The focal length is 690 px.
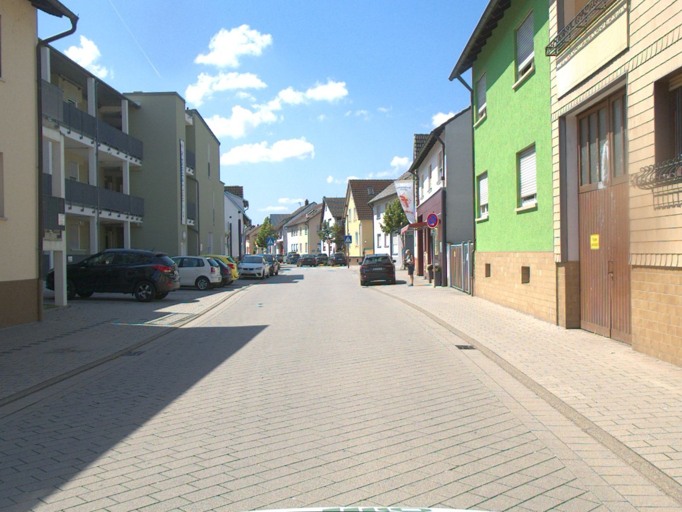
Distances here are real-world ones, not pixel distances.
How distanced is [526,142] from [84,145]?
21698 millimetres

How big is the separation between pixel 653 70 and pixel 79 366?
9.13 metres

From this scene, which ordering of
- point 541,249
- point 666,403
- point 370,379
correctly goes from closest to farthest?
point 666,403 < point 370,379 < point 541,249

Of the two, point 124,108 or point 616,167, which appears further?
point 124,108

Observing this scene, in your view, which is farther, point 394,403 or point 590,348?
point 590,348

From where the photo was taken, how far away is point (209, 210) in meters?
47.9

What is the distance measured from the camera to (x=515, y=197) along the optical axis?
679 inches

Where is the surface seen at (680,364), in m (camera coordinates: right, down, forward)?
(4.31, 1.31, 8.75)

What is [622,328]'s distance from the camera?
11.5 metres

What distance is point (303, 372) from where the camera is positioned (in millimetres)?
9190

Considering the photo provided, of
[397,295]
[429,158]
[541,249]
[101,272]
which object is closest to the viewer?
[541,249]

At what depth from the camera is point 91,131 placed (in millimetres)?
31301

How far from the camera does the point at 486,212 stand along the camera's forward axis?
70.9 feet

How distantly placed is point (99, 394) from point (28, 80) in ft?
34.4

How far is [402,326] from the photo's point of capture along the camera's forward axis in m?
15.1

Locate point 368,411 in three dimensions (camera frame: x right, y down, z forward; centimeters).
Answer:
(29, 151, 706)

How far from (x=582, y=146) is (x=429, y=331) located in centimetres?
458

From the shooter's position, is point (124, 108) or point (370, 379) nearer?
point (370, 379)

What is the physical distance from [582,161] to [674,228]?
467 centimetres

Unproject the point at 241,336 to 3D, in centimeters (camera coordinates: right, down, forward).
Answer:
(-198, 152, 1366)

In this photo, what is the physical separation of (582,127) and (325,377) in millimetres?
7679

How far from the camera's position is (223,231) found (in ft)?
174

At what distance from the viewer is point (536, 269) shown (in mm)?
15396
